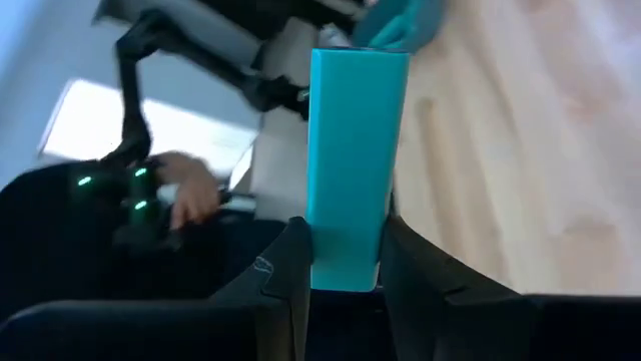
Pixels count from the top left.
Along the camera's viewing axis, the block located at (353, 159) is 9 cm out.
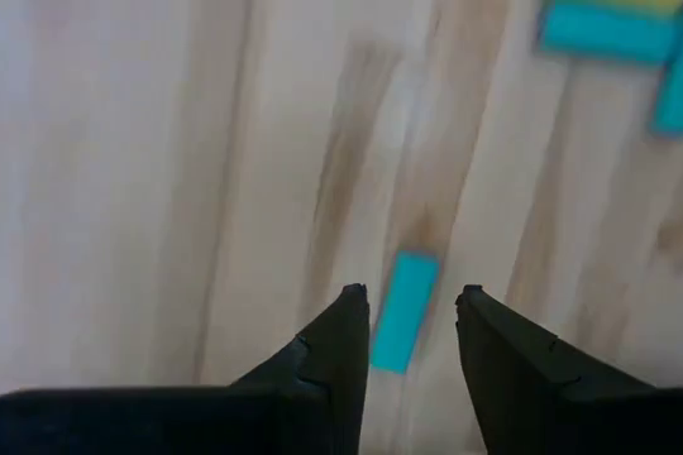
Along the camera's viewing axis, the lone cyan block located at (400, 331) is 25 cm out.
